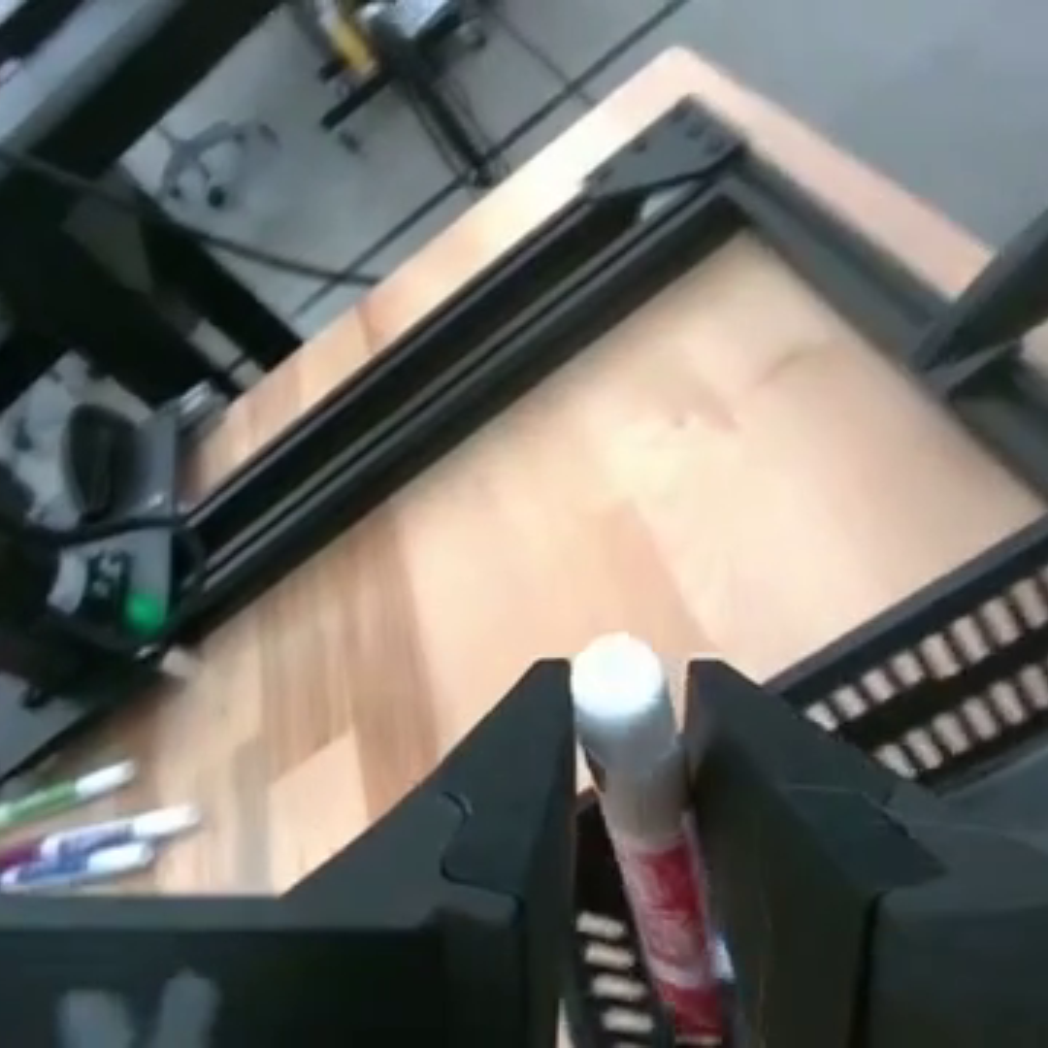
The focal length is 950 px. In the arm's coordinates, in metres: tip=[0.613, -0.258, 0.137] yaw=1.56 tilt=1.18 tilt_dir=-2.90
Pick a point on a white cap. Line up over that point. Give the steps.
White cap: at (621, 740)
Going straight down, the gripper lands at: (628, 689)
Gap right in the picture ~ 0.002 m
Gap up in the picture ~ -0.011 m
Picture right, in the arm's axes = (cos(yaw), sin(yaw)) = (cos(1.56), sin(1.56)) = (0.011, 1.000)
Picture up, in the arm's axes = (-sin(yaw), cos(yaw)) = (-1.000, 0.011)
Move = gap right * picture right + gap up * picture up = 0.002 * (0.011, 1.000) + (-0.011) * (-1.000, 0.011) = (0.011, 0.002) m
Target = tip + move = (0.613, -0.258) + (0.011, 0.002) = (0.624, -0.256) m
Length of the move = sqrt(0.011**2 + 0.002**2) = 0.011 m
Lined up already (within 0.02 m)? 0.011 < 0.02, so yes
